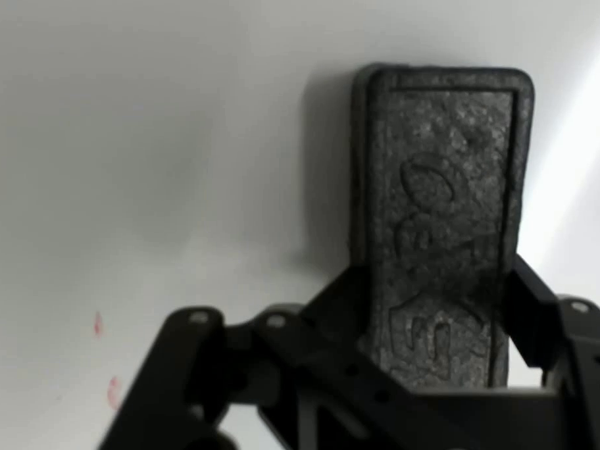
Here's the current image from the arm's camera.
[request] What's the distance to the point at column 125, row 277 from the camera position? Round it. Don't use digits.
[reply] nineteen centimetres
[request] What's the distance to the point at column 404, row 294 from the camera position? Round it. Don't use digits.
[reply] fifteen centimetres
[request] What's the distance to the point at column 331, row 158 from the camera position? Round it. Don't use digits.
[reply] seventeen centimetres
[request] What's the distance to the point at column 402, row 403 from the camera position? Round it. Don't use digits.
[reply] eight centimetres
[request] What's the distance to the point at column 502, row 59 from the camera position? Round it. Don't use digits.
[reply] sixteen centimetres
